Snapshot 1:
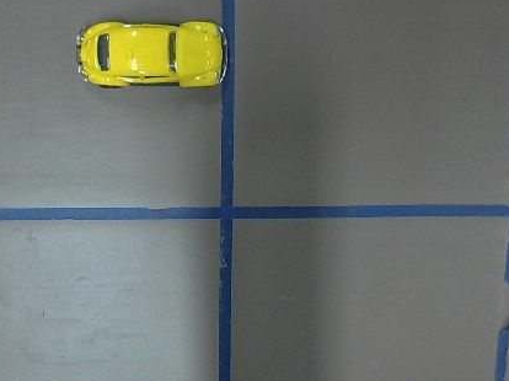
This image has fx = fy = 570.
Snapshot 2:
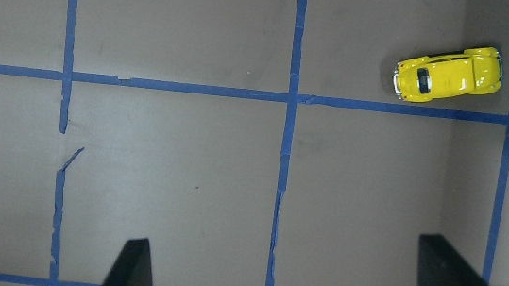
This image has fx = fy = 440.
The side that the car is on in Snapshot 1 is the left.
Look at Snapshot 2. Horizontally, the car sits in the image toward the right.
